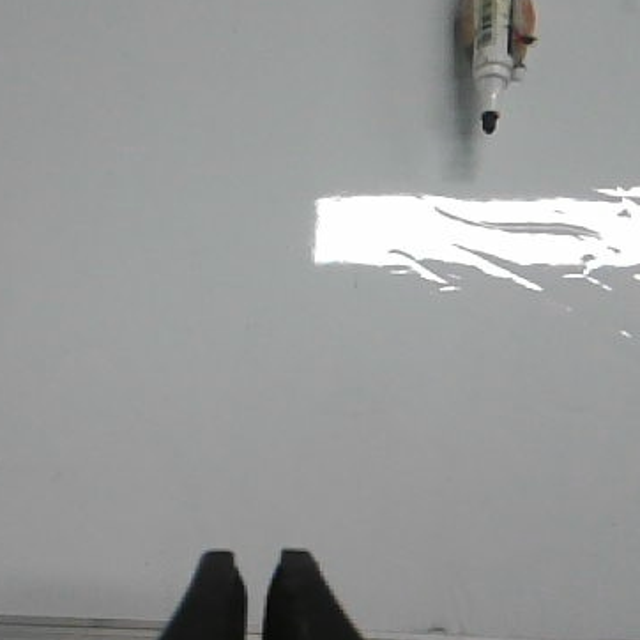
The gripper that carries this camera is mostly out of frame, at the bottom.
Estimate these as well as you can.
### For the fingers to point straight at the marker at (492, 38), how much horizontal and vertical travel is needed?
9.1 centimeters to the right; 7.2 centimeters up.

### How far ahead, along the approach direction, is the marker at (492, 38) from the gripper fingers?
~25.2 centimeters.

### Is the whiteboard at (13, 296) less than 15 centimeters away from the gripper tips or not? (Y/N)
N.

